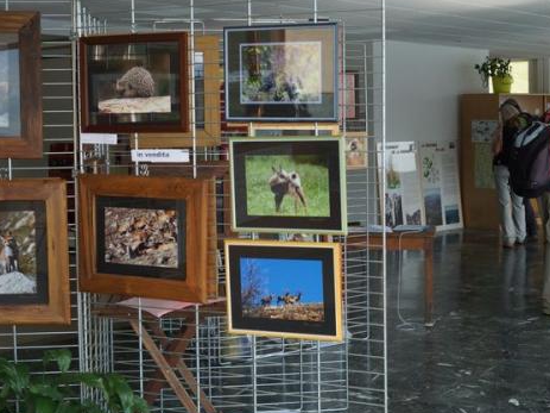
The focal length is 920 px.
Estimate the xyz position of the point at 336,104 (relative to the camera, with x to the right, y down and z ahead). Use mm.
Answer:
(224, -370, 3319)

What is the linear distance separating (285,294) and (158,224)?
545 mm

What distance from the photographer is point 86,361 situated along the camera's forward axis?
3.85m

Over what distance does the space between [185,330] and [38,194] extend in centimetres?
85

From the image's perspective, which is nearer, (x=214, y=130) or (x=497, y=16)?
(x=214, y=130)

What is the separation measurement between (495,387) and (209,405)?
204 centimetres

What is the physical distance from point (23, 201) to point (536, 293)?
574 centimetres

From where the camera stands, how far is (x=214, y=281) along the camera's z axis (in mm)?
3549

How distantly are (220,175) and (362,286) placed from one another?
4377 mm

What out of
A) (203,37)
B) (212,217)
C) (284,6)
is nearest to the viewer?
(212,217)

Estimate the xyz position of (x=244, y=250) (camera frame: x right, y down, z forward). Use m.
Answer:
(-0.11, 0.16, 3.43)

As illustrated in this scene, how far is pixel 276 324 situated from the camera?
11.3 ft

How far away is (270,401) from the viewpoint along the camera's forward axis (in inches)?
204

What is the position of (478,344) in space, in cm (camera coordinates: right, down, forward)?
(141, 96, 643)

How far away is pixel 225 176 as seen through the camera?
438cm

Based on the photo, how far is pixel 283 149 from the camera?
3.34m

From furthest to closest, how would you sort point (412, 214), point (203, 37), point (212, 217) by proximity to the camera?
point (412, 214) > point (203, 37) > point (212, 217)

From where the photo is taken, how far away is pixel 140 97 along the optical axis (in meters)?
3.57

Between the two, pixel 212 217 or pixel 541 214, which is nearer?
pixel 212 217

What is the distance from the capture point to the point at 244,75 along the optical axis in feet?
11.2

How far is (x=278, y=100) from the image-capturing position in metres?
3.39

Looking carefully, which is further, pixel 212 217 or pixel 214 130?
pixel 214 130

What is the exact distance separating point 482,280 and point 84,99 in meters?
6.05
